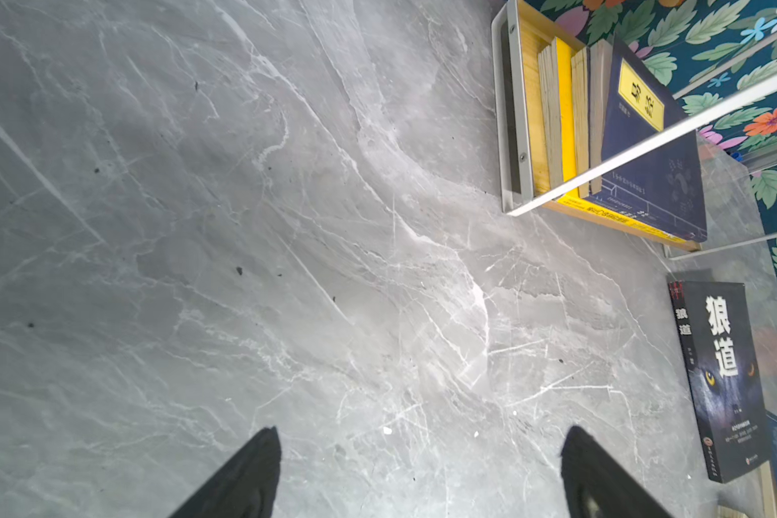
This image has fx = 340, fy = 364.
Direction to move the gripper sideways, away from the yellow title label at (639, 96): left.
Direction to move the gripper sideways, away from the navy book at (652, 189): left.
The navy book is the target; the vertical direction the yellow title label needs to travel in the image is down.
